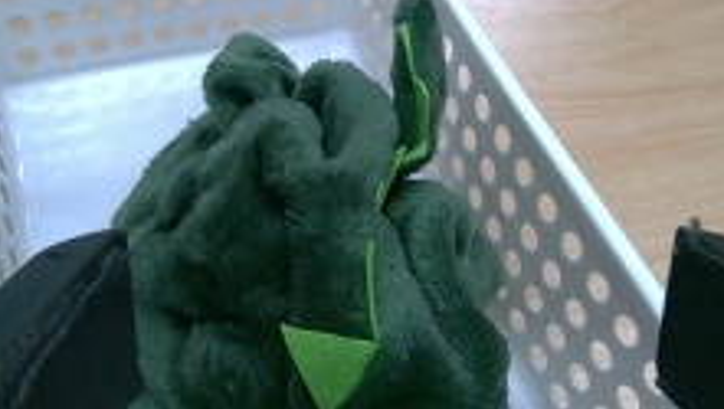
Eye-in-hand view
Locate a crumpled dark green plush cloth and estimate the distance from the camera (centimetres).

319,328, 13.7 centimetres

